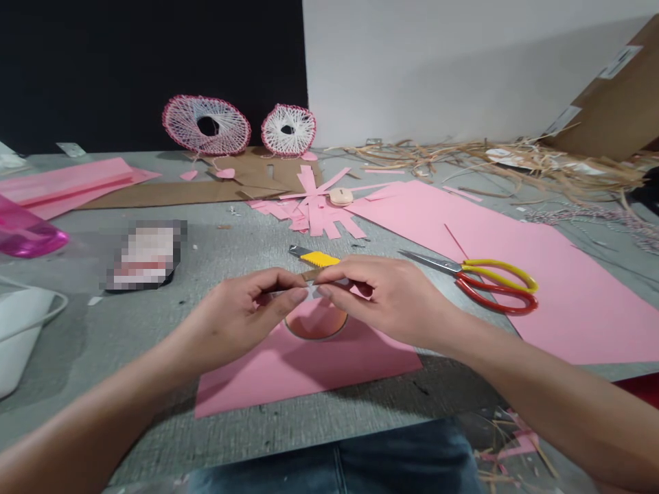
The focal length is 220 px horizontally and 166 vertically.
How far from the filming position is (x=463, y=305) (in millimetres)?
293

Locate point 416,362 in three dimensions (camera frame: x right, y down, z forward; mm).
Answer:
(97, 170, 238)

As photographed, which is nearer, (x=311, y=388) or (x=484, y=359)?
(x=484, y=359)

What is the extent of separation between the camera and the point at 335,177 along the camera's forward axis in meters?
0.552

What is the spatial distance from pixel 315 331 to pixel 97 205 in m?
0.538

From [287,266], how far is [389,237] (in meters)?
0.191

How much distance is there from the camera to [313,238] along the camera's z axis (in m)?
0.384

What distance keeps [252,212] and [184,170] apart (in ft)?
0.979

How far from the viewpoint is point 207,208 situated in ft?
1.472

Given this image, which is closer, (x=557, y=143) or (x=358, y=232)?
(x=358, y=232)

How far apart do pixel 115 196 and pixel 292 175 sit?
0.376m

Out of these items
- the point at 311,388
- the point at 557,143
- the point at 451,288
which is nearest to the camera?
the point at 311,388

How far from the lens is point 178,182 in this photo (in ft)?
1.720

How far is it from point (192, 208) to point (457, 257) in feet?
1.682

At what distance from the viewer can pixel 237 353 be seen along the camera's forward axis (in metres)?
0.160

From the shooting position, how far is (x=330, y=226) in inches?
16.03

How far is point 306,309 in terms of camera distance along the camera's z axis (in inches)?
11.18

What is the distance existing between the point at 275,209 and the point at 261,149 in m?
0.383

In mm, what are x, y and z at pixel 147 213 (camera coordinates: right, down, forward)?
(-348, -87, 429)

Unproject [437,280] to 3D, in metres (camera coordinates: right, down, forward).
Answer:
(0.163, 0.067, 0.321)

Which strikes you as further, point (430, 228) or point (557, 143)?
point (557, 143)

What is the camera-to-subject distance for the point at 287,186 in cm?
49.8

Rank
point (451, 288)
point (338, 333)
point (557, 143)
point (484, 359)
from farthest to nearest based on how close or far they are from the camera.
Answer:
1. point (557, 143)
2. point (451, 288)
3. point (338, 333)
4. point (484, 359)
